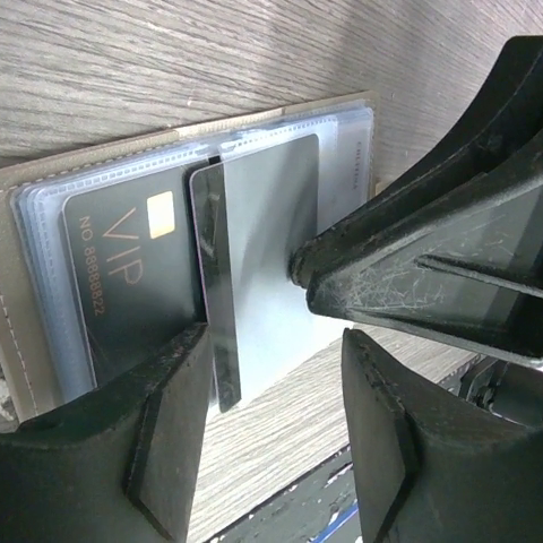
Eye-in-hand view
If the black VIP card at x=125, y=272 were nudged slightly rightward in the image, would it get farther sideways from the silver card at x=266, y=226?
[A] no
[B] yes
A
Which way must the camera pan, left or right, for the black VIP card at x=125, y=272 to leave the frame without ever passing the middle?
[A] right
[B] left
A
